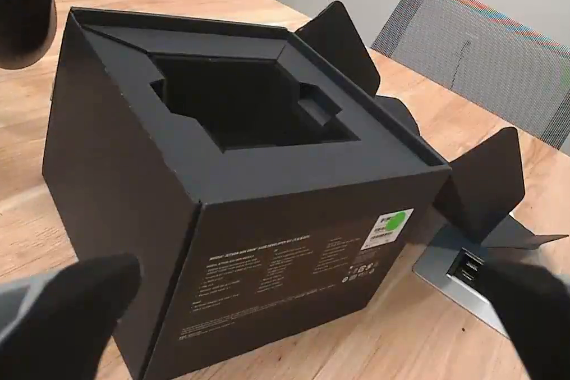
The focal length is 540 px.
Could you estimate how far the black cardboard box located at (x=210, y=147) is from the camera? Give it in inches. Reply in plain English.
The camera is separated from the black cardboard box located at (x=210, y=147) by 12.5 in.
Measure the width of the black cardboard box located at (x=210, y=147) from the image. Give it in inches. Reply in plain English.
Edge to edge, the black cardboard box located at (x=210, y=147) spans 10.4 in.
